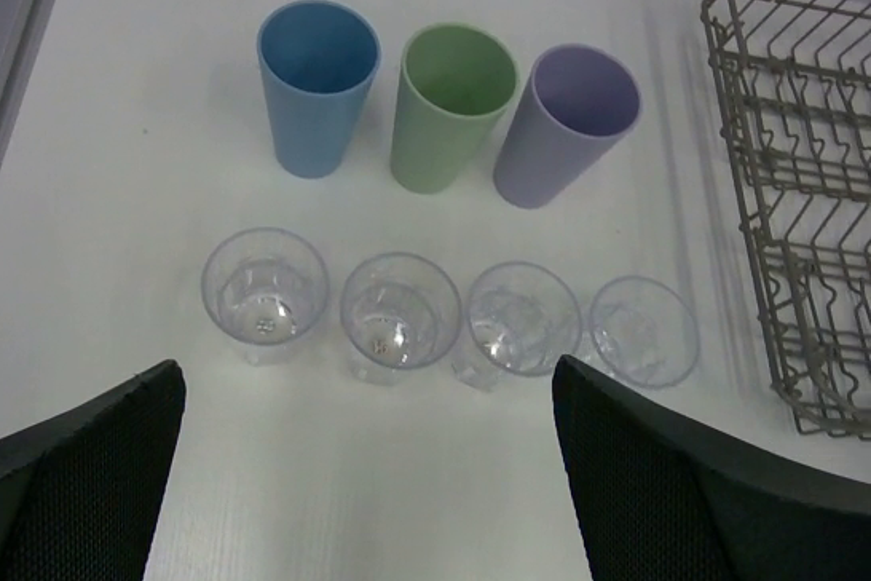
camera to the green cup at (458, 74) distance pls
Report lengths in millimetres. 498 millimetres
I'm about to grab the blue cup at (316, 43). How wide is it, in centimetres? 8 centimetres
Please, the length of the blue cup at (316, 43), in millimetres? 132 millimetres
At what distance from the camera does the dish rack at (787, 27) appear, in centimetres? 70 centimetres
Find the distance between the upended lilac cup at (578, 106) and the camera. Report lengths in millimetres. 515 millimetres
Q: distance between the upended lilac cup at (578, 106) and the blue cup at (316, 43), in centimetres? 22 centimetres
